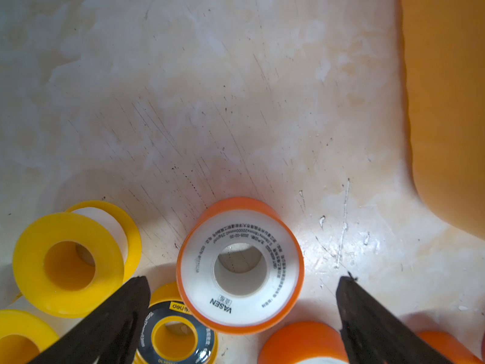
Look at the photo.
* **range to the plain yellow spool at (64, 286) from gripper tips:** 96 mm
* **hand move to the orange-rimmed spool at (238, 304):** Right 1 mm, down 25 mm and forward 10 mm
* **fingertips to the orange spool at (307, 342):** Right 44 mm, down 58 mm and forward 8 mm
